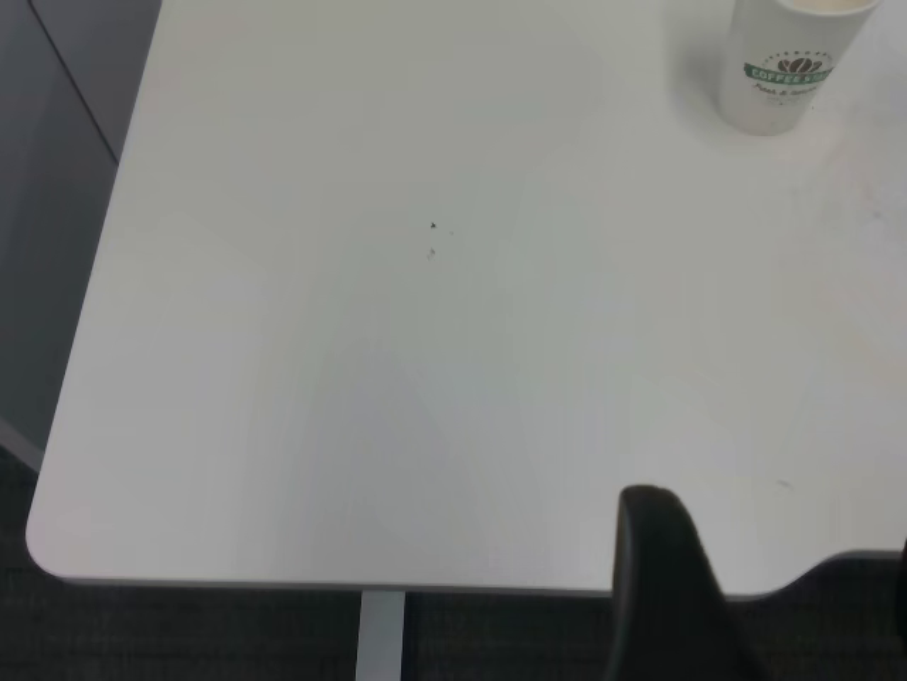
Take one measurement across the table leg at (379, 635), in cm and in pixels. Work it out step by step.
True size ≈ 5.8 cm
Endpoints: (359, 635), (402, 637)
Size in the image = √((402 − 359)² + (637 − 635)²) = 43 px
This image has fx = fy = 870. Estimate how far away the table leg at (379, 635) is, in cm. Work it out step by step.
Depth = focal length × true size / size in the image = 870 × 5.8 / 43 = 117.3 cm
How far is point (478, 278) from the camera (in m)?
0.553
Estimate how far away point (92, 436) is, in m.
0.510
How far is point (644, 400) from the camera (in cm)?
51.4
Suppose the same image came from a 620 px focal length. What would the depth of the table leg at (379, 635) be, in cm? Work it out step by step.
Depth = focal length × true size / size in the image = 620 × 5.8 / 43 = 83.6 cm
